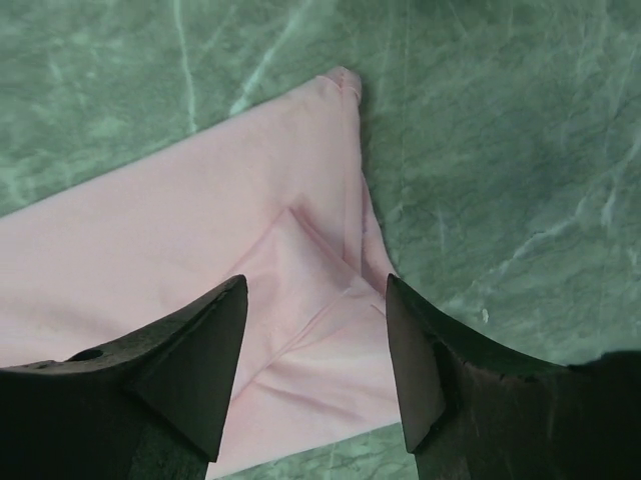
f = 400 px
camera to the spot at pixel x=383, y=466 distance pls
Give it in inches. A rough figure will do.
approx. 10 in
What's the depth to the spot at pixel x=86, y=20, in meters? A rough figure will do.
approx. 0.21 m
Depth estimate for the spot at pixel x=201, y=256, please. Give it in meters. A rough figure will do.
approx. 0.24 m
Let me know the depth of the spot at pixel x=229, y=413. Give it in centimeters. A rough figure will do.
approx. 26 cm
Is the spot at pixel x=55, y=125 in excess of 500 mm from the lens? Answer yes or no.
no
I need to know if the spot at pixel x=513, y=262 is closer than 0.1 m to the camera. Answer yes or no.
no
